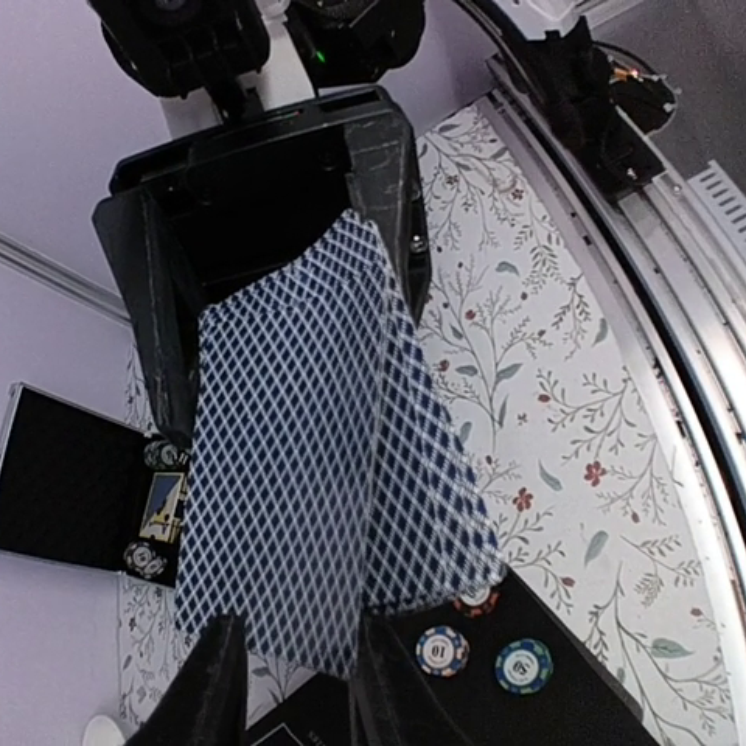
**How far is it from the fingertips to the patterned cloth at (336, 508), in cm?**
2.7 centimeters away.

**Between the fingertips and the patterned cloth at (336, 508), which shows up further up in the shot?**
The patterned cloth at (336, 508) is further up in the shot.

